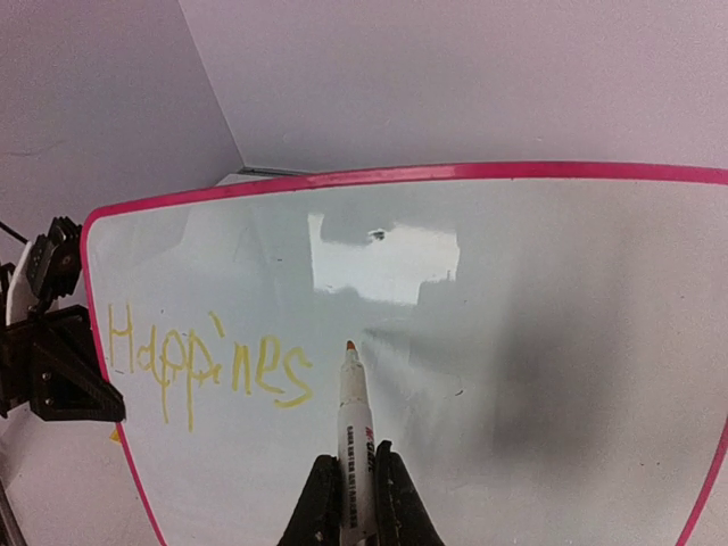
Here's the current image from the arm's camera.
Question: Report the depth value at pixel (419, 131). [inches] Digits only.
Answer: 21.2

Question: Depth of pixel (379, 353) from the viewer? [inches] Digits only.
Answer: 6.1

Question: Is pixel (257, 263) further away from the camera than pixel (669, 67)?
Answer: No.

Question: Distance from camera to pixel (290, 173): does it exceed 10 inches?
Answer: Yes.

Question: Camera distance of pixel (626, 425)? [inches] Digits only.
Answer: 4.9

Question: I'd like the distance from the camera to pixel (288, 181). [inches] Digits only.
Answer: 6.0

